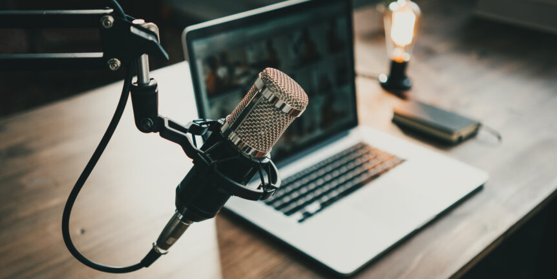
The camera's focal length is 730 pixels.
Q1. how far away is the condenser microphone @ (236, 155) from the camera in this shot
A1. Around 0.664 metres.

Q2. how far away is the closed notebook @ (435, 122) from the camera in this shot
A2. Around 1.168 metres.

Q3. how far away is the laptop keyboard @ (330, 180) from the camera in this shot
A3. Around 1.035 metres.

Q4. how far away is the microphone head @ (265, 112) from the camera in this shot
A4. Around 0.647 metres.

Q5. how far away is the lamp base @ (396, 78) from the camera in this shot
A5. Around 1.355 metres.

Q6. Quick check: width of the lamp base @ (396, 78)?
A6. Around 0.062 metres.

